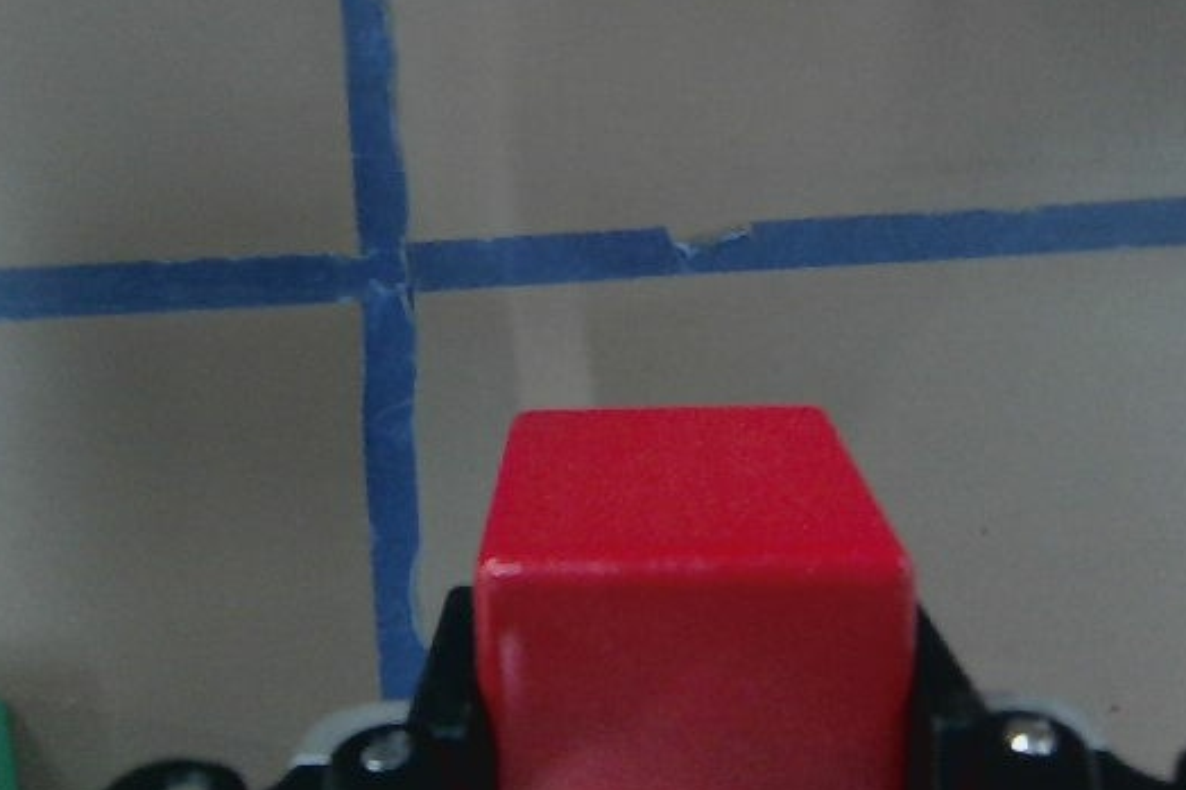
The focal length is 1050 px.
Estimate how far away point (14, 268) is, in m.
0.19
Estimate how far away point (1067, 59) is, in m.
0.20
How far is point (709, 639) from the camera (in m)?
0.13
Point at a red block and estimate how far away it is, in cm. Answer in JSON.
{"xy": [693, 582], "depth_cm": 12.6}
